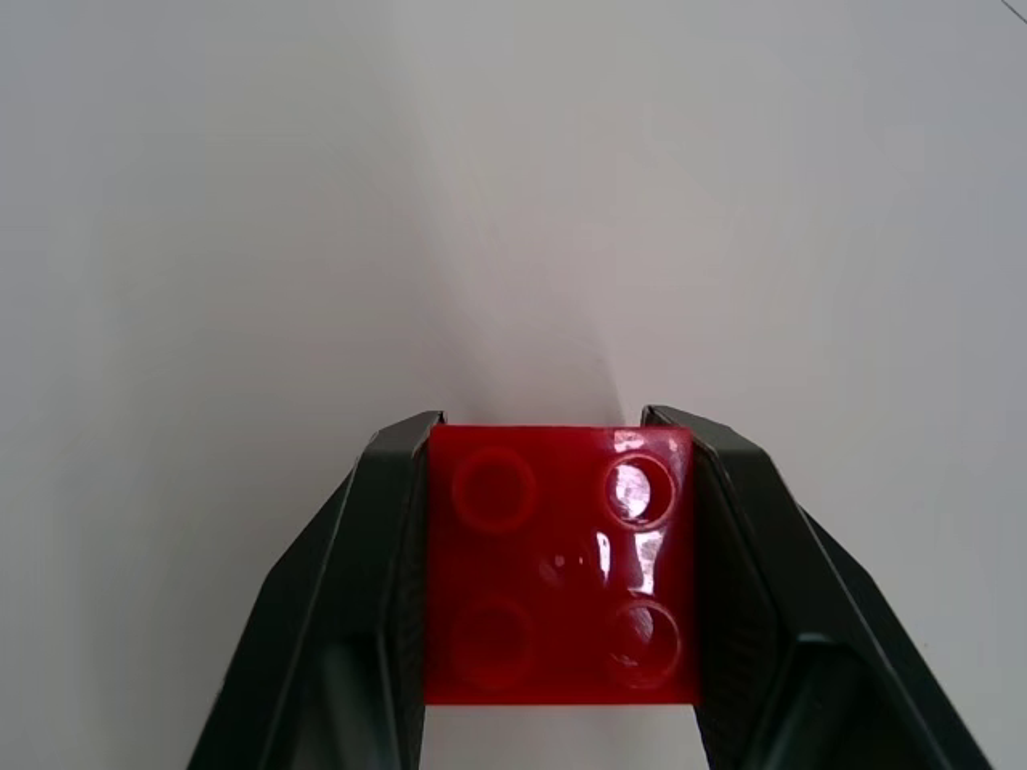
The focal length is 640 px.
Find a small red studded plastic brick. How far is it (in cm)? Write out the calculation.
Position in the image: (562, 565)
Edges: (561, 427), (561, 703)
Size in the image = 703 - 427 = 276 px
True size ≈ 3.1 cm
Depth = focal length × true size / size in the image = 640 × 3.1 / 276 = 7.2 cm
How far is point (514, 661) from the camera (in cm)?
7.1
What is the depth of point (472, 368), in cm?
11.4
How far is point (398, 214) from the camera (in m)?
0.120
